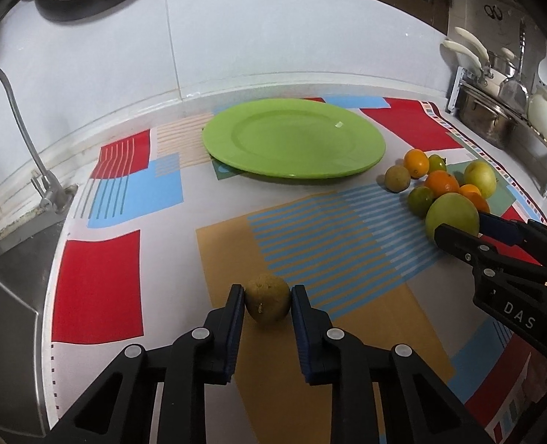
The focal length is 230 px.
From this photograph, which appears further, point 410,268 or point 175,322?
point 410,268

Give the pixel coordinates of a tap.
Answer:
[19, 112]

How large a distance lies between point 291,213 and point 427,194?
124 mm

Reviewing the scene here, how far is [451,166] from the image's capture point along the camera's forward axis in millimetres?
252

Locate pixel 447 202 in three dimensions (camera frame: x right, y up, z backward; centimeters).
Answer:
(13.4, 1.7, -13.7)

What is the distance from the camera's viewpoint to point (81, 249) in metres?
0.146

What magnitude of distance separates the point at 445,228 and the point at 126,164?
34.2 centimetres

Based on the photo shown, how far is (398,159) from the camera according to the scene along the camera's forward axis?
0.808 ft

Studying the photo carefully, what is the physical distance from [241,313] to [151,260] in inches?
3.67

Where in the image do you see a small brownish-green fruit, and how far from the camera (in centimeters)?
(268, 297), 10.7 centimeters

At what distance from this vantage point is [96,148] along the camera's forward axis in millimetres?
267

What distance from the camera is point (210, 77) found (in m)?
0.291

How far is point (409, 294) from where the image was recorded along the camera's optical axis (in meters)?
0.130

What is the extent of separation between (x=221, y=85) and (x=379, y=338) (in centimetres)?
37.5

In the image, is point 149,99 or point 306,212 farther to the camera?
point 149,99

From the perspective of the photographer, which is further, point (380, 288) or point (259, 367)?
point (380, 288)

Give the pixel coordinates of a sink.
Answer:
[4, 278]

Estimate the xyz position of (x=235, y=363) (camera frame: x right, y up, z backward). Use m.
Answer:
(-0.014, -0.053, -0.072)

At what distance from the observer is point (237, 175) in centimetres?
21.8

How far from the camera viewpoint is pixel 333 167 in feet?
0.666
